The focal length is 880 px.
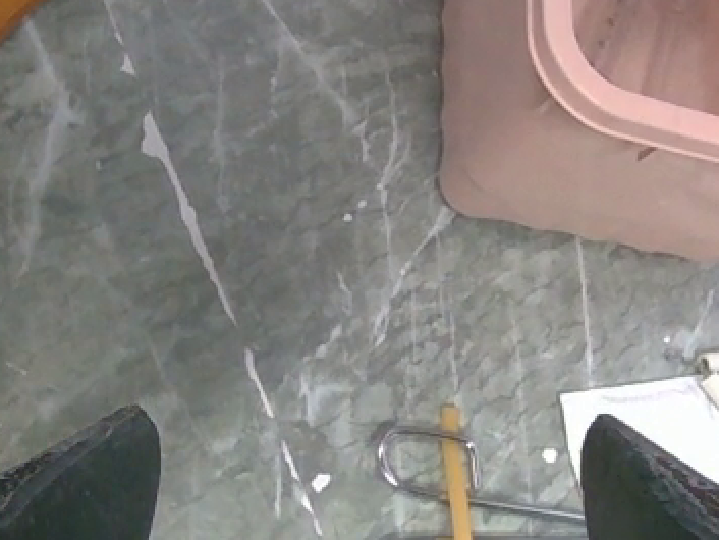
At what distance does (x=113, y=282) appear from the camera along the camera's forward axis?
0.37 metres

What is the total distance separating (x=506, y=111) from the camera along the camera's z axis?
340 mm

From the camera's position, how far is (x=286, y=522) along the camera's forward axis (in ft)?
1.17

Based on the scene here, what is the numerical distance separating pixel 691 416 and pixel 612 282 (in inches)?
3.13

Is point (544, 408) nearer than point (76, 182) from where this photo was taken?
No

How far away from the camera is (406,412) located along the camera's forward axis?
389mm

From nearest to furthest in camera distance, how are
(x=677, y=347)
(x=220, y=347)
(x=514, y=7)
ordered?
1. (x=514, y=7)
2. (x=220, y=347)
3. (x=677, y=347)

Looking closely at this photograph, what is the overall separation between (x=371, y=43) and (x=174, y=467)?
0.753 ft

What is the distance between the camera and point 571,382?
42.1cm

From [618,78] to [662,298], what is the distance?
0.396ft

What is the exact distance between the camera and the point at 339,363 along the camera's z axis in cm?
38.6

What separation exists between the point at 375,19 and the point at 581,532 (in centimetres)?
27.2

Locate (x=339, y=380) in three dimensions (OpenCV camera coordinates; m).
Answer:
(-0.008, 0.048, 0.383)

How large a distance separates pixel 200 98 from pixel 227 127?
1.7cm

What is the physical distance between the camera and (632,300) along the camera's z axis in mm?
450

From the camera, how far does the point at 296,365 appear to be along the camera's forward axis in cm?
37.9

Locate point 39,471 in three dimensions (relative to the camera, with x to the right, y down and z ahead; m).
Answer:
(-0.040, 0.026, 0.112)

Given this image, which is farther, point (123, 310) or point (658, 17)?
point (658, 17)

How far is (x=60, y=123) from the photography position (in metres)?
0.38

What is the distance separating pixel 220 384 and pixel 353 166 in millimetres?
124

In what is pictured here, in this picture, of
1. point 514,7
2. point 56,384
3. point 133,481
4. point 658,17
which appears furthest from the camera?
point 658,17

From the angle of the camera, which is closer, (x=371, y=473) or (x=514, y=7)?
(x=514, y=7)

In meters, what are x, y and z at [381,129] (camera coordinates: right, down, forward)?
(0.012, -0.068, 0.433)
